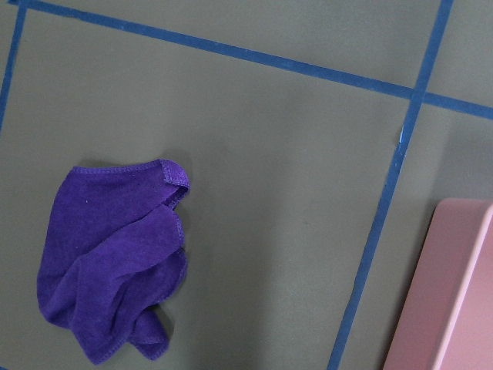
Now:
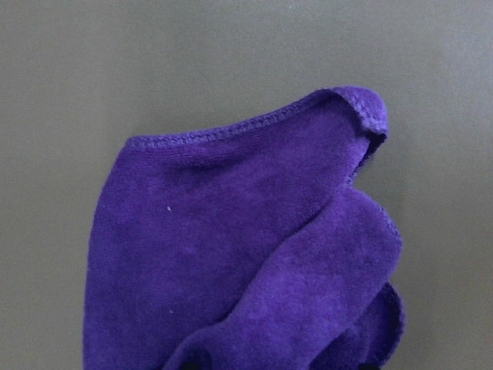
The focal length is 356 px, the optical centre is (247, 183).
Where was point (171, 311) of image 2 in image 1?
[76, 247]
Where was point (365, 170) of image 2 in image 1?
[184, 200]
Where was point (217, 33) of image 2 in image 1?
[125, 122]
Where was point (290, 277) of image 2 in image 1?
[123, 241]
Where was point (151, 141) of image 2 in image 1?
[81, 170]
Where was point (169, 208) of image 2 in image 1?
[86, 201]
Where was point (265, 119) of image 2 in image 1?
[135, 168]
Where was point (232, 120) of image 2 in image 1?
[125, 164]
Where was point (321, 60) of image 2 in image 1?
[171, 143]
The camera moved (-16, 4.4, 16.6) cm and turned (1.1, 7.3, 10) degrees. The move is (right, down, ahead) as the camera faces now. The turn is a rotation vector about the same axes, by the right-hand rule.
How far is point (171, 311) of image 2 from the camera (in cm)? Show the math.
In image 1: (76, 247)
Lens distortion: small
Without the rotation = (76, 247) rotated by (-1.1, -7.3, -10) degrees = (31, 294)
Parallax in x = 31 - 171 = -140 px
Pixels from centre = 31 - 247 = -216 px
Depth = (focal length * move right - pixels from centre * move ahead) / parallax = (356 * (-16) - (-216) * 16.6) / (-140) = (-5696 - (-3585.6)) / (-140) = -2110.4 / (-140) = 15.1 cm
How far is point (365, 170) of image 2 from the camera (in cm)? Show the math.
In image 1: (184, 200)
Lens distortion: small
Without the rotation = (184, 200) rotated by (-1.1, -7.3, -10) degrees = (141, 223)
Parallax in x = 141 - 365 = -224 px
Pixels from centre = 141 - 247 = -106 px
Depth = (focal length * move right - pixels from centre * move ahead) / parallax = (356 * (-16) - (-106) * 16.6) / (-224) = (-5696 - (-1759.6)) / (-224) = -3936.4 / (-224) = 17.6 cm
